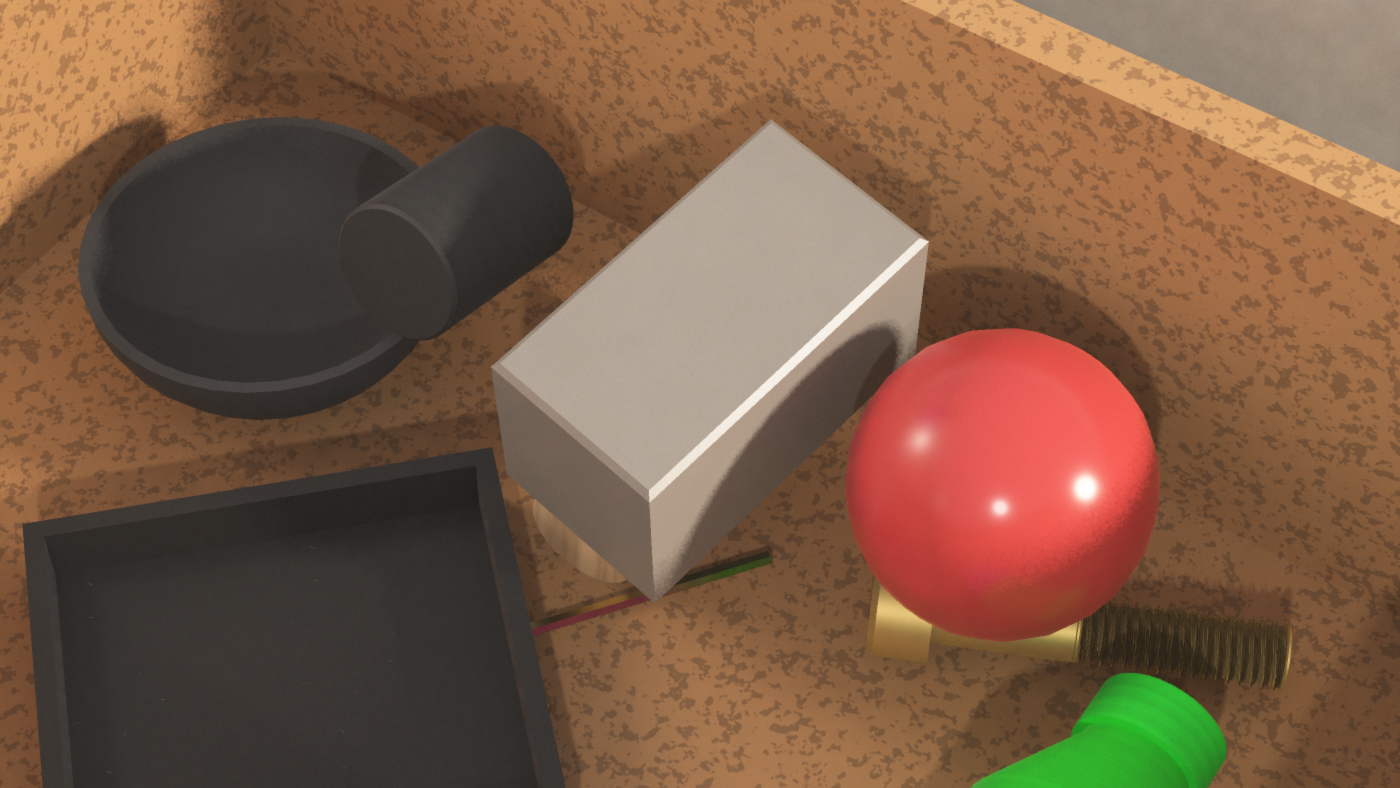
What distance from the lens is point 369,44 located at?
72.4 cm

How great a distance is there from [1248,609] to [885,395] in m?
0.116

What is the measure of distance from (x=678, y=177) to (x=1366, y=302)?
0.184 metres

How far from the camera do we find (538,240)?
25.29 inches

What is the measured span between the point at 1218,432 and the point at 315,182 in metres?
0.234

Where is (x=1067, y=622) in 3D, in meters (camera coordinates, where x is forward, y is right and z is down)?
(0.578, 0.077, 0.048)

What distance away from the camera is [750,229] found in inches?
23.38

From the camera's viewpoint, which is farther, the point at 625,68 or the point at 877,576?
the point at 625,68

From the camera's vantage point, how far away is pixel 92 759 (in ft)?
1.978

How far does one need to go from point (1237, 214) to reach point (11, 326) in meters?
0.305

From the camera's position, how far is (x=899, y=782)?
0.608 meters

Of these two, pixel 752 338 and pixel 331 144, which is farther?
pixel 331 144

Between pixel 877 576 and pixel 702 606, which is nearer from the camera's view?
pixel 877 576

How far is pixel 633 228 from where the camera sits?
2.333 feet

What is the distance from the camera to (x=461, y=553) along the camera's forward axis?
2.096 ft

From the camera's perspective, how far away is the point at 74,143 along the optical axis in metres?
0.694

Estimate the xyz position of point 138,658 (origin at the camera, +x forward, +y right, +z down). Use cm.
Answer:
(62.0, -12.6, 5.9)

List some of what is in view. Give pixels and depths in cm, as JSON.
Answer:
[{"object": "cylinder", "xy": [455, 232], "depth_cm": 62.1}, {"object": "block", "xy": [710, 358], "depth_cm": 57.8}]
